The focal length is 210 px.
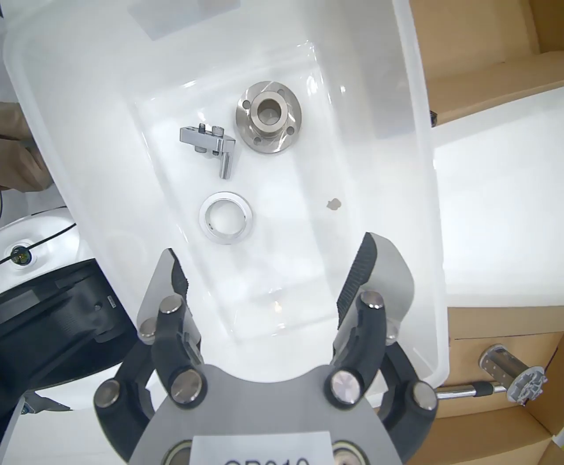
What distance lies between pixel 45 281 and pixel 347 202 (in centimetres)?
75.0

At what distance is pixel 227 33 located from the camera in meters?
0.17

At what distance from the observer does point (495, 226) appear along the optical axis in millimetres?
223

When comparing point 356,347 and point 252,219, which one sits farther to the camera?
point 252,219

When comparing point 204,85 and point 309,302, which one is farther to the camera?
point 309,302

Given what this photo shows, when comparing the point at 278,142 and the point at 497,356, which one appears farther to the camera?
the point at 497,356

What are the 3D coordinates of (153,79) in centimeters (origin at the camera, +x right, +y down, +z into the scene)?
(-10.6, -12.9, 17.8)

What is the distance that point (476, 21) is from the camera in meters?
0.17

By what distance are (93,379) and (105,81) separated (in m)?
0.80

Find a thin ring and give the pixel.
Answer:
(226,217)

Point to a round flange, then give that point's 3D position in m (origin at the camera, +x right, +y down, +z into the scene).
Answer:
[269, 116], at (-0.006, -0.094, 0.179)

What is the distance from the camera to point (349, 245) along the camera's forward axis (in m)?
0.22

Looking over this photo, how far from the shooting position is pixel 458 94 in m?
0.15

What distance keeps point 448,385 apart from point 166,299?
0.40 metres

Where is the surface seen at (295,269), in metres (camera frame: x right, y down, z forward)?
(0.021, 0.047, 0.232)

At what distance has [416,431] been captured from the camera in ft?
0.18

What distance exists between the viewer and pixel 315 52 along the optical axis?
0.18 meters

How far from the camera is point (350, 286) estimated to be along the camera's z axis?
0.309 ft

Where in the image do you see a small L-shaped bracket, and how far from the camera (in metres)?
(209, 142), 0.178 metres

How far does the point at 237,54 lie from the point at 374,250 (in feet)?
0.64

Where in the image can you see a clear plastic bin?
[418, 132]
